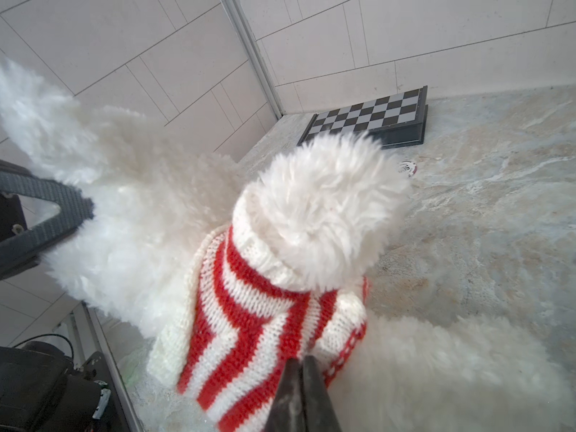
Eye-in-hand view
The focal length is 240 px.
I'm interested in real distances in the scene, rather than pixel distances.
Prompt: how far apart pixel 517,271 and pixel 152,282
Response: They're about 33.1cm apart.

Prompt: what is distance of pixel 70,72 to the camera
Response: The depth is 52.0cm.

Prompt: Pixel 326,144 and pixel 152,282: which is further from the camera?
Response: My answer is pixel 152,282.

